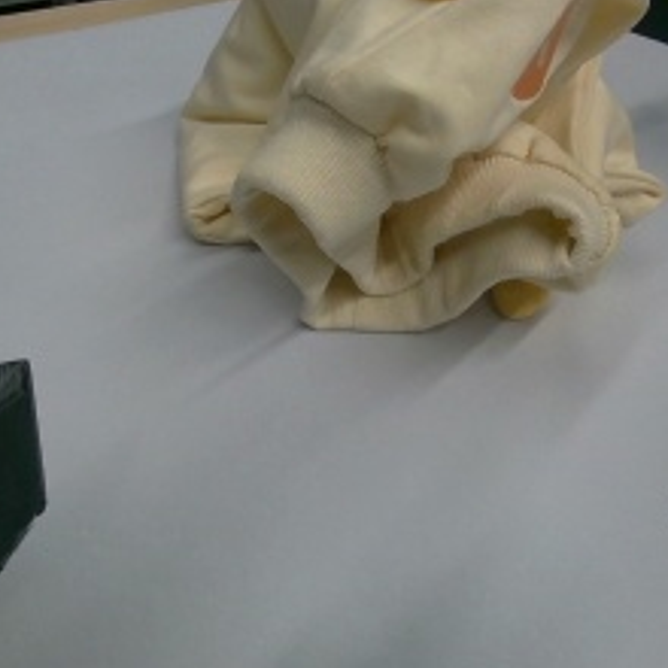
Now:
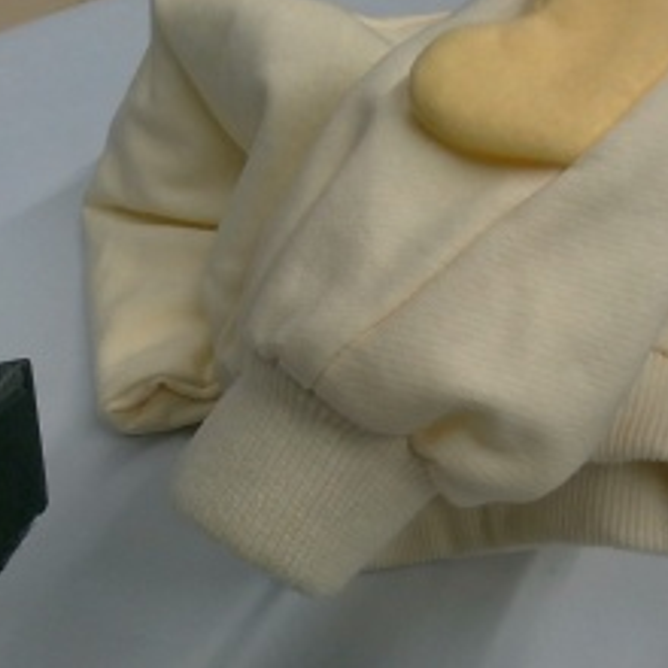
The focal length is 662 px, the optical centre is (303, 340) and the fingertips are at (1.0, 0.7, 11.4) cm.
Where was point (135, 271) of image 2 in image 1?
[215, 147]
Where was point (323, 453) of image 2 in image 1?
[326, 140]
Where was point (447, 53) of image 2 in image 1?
out of view
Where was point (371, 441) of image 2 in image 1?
[354, 135]
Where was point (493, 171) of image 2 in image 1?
out of view
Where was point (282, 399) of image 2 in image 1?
[306, 113]
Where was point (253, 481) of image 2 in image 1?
[287, 152]
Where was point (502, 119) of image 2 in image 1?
out of view
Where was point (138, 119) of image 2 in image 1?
[229, 48]
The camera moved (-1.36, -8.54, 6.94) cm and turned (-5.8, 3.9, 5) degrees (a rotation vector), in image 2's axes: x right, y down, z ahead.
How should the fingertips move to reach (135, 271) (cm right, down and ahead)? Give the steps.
Same point in image 1: (215, 147)
Lens distortion: small
Without the rotation = (215, 147) rotated by (5.8, -3.9, -5) degrees = (144, 80)
Disparity in y = 80 - 271 = -191 px
Pixels from centre = 80 - 340 = -260 px
Depth = (focal length * move down - pixels from centre * move ahead) / disparity = (662 * (-8.54) - (-260) * 6.94) / (-191) = (-5653.48 - (-1804.4)) / (-191) = -3849.08 / (-191) = 20.2 cm
Right of the camera = (x - centre x) * depth / focal length = (135 - 303) * 20.2 / 662 = -5.1 cm
Down from the camera = (y - centre y) * depth / focal length = (271 - 340) * 20.2 / 662 = -2.1 cm
Offset = (right, down, depth) - fingertips = (-5.1, -2.1, 20.2) - (1.0, 0.7, 11.4) = (-6.1, -2.8, 8.8) cm
Between the fingers? no
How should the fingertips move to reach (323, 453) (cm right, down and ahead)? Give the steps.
Same point in image 1: (326, 140)
Lens distortion: small
Without the rotation = (326, 140) rotated by (5.8, -3.9, -5) degrees = (260, 65)
Disparity in y = 65 - 453 = -388 px
Pixels from centre = 65 - 340 = -275 px
Depth = (focal length * move down - pixels from centre * move ahead) / disparity = (662 * (-8.54) - (-275) * 6.94) / (-388) = (-5653.48 - (-1908.5)) / (-388) = -3744.98 / (-388) = 9.7 cm
Right of the camera = (x - centre x) * depth / focal length = (323 - 303) * 9.7 / 662 = 0.3 cm
Down from the camera = (y - centre y) * depth / focal length = (453 - 340) * 9.7 / 662 = 1.7 cm
Offset = (right, down, depth) - fingertips = (0.3, 1.7, 9.7) - (1.0, 0.7, 11.4) = (-0.7, 1.0, -1.7) cm
Between the fingers? yes
